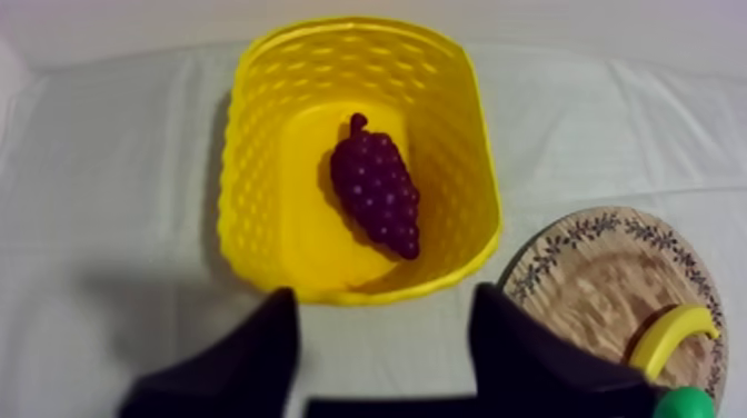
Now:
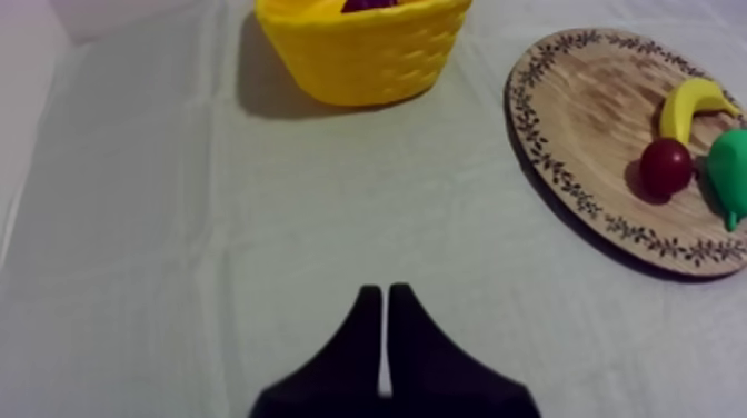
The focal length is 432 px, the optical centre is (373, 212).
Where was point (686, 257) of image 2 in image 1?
out of view
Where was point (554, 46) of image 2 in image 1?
[564, 237]
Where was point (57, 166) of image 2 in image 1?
[14, 268]
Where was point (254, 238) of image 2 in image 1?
out of view
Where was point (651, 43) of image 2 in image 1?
[669, 234]
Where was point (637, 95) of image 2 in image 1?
[627, 308]
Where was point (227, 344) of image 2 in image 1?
out of view
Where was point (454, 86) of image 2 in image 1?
hidden
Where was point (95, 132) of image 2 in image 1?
[50, 236]
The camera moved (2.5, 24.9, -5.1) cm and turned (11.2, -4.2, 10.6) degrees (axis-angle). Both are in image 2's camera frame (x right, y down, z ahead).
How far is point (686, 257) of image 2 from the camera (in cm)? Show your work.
In image 1: out of view, so can't triangulate
Estimated depth ~ 28.6 cm
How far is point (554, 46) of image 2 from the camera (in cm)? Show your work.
In image 1: (564, 237)
Lens distortion: too large to triangulate
Estimated depth ~ 42.7 cm
